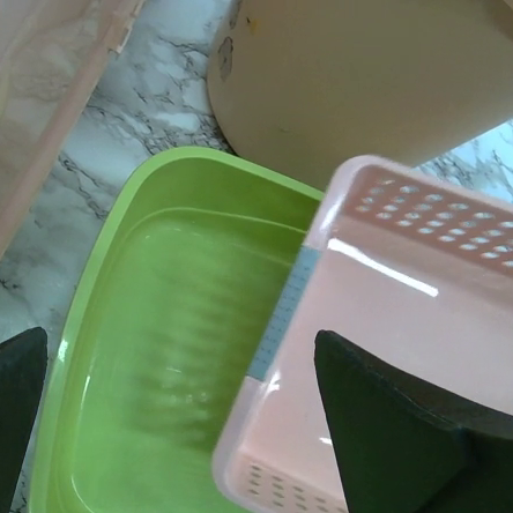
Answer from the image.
jaw tip to the green tray at pixel (198, 245) distance (metres) = 0.225
